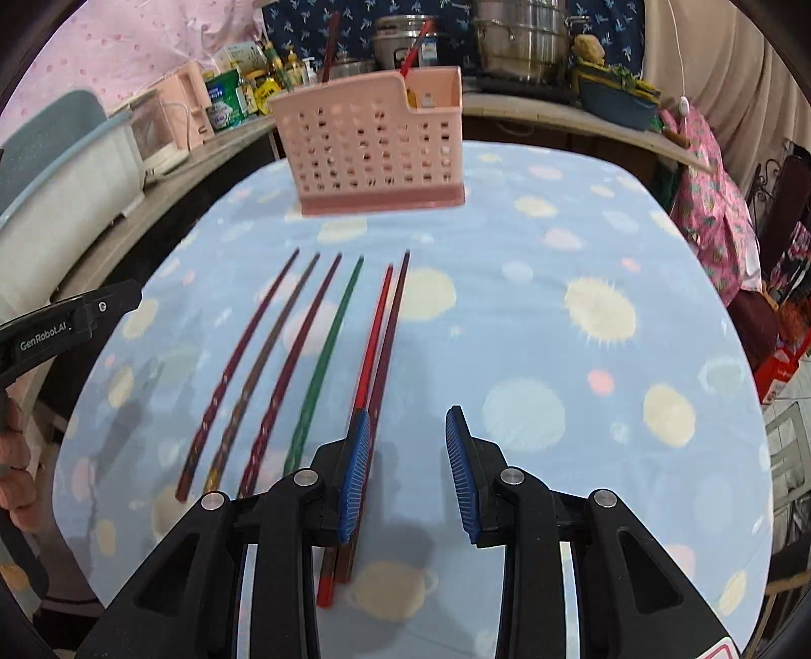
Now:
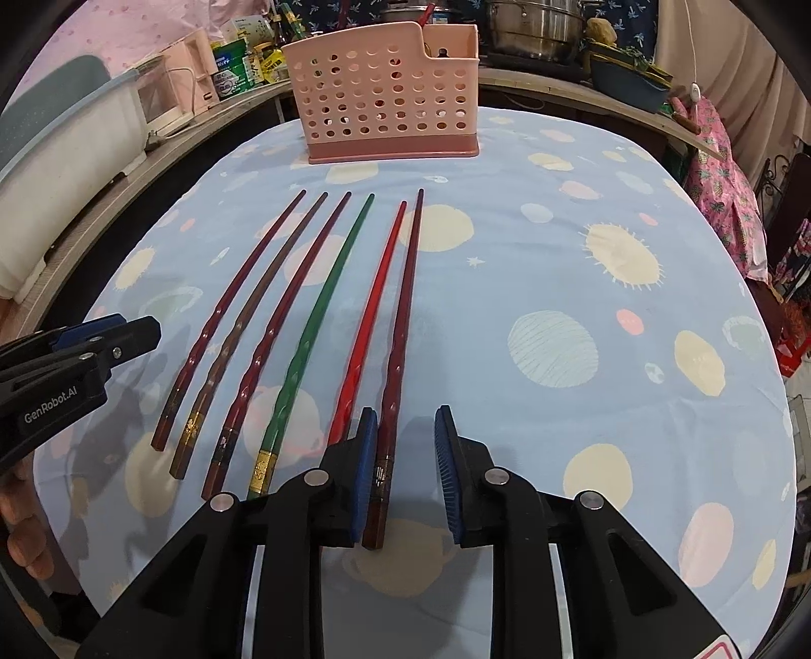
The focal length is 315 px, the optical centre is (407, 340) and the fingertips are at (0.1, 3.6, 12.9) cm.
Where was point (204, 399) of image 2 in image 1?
[220, 461]
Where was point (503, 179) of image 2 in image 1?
[487, 233]
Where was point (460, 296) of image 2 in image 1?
[441, 368]
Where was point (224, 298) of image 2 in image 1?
[230, 364]
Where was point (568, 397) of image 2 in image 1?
[533, 460]
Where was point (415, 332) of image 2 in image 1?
[401, 404]
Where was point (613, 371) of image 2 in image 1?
[579, 433]
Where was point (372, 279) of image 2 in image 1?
[363, 350]
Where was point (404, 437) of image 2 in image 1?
[388, 491]
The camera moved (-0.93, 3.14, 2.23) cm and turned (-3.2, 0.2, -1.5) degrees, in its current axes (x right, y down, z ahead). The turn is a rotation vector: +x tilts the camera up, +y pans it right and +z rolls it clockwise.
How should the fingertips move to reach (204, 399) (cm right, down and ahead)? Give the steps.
Same point in image 1: (220, 461)
Lens distortion: too large to triangulate
Depth ~ 14.8 cm
Right of the camera ~ -11.4 cm
Down from the camera ~ 3.3 cm
From the fingertips = (right, down, depth) - fingertips = (-11.4, 3.3, 14.8) - (0.1, 3.6, 12.9) = (-11.5, -0.3, 1.9) cm
Would the fingertips close on that exact spot? no
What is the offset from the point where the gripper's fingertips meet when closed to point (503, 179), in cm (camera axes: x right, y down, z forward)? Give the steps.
Same point in image 1: (487, 233)
Lens distortion: too large to triangulate
Depth ~ 24.0 cm
Right of the camera ~ 8.3 cm
Down from the camera ~ -14.0 cm
From the fingertips = (right, down, depth) - fingertips = (8.3, -14.0, 24.0) - (0.1, 3.6, 12.9) = (8.2, -17.6, 11.1) cm
Would the fingertips close on that exact spot? no
